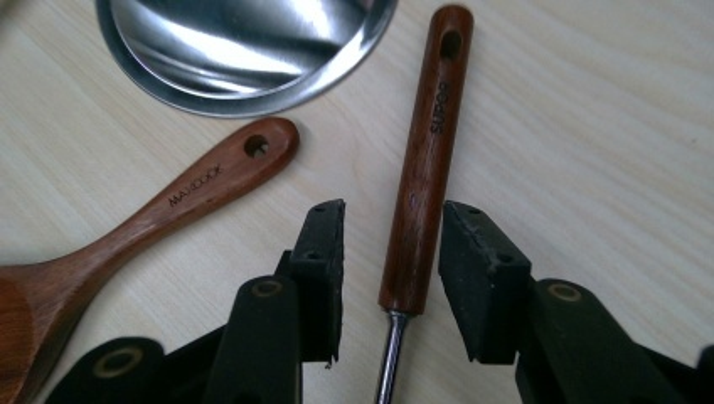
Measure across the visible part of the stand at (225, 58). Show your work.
True span: about 11.9 cm
Opposite edges: (115, 58), (366, 58)
Span in pixels = 366 - 115 = 251 px
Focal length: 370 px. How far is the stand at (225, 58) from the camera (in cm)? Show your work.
Depth = focal length * true span / span in pixels = 370 * 11.9 / 251 = 17.5 cm
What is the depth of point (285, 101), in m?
0.162
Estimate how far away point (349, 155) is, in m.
0.159
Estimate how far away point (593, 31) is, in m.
0.159
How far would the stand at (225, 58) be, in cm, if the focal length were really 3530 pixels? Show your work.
Depth = focal length * true span / span in pixels = 3530 * 11.9 / 251 = 167.4 cm
